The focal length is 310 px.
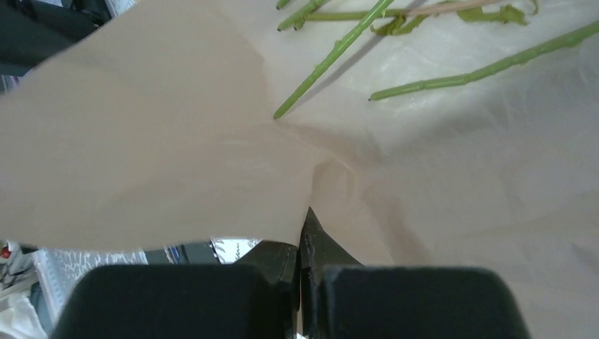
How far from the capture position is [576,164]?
135 mm

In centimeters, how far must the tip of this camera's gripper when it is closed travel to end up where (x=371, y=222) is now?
6.3

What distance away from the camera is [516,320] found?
3.0 centimetres

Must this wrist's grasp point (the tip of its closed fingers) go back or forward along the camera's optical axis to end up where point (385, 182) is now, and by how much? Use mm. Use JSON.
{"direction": "forward", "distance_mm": 34}

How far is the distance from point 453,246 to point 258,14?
0.20 metres

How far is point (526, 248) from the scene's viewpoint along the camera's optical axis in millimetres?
150

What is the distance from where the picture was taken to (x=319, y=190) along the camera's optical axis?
202 mm

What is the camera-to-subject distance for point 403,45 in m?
0.17

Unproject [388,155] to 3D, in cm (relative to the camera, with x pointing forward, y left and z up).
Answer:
(18.0, -5.1, 1.0)

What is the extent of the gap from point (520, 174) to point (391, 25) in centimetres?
10.2

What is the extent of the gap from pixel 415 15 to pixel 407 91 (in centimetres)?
3.9

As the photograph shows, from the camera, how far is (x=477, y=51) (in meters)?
0.15

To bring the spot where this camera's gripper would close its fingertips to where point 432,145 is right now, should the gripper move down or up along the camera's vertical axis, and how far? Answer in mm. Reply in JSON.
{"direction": "up", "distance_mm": 34}

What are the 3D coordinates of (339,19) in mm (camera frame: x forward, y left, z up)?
(182, -22, 92)

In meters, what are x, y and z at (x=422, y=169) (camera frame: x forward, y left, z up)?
(0.171, -0.067, 0.002)

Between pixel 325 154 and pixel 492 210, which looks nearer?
pixel 492 210

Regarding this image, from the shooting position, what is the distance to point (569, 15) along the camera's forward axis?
0.13m

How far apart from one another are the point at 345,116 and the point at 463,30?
75 millimetres

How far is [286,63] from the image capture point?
0.680ft

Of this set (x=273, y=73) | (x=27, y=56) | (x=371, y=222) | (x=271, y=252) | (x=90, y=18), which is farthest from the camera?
(x=90, y=18)

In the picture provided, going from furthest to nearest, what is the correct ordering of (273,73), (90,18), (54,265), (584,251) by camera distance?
1. (54,265)
2. (90,18)
3. (273,73)
4. (584,251)

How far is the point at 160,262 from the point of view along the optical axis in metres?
0.34

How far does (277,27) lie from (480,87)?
13.4 centimetres

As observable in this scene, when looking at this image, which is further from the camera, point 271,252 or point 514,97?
point 514,97

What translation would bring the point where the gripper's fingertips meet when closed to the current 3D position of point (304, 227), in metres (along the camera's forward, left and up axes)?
(-0.040, -0.002, -0.001)

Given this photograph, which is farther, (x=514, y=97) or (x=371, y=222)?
(x=371, y=222)
